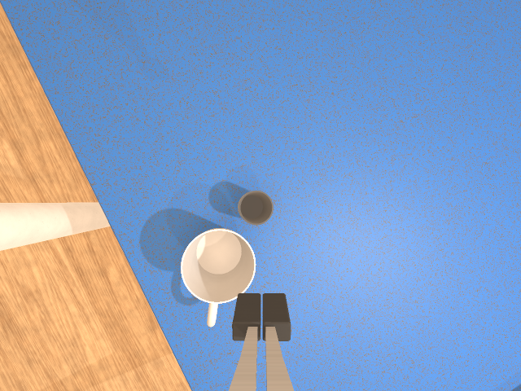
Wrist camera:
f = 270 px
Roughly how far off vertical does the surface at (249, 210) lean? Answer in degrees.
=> 90
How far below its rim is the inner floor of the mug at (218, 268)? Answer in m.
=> 0.086
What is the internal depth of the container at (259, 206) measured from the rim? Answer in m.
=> 0.056
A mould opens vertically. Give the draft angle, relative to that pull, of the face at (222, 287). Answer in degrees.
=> 5
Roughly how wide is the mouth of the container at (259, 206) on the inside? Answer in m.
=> 0.040
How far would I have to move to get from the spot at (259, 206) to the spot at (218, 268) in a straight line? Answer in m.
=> 0.105
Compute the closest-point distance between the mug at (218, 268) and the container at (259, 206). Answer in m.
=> 0.018
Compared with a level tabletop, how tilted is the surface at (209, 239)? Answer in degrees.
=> 0
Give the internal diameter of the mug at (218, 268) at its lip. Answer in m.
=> 0.079
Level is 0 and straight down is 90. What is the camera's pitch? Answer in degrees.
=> 81
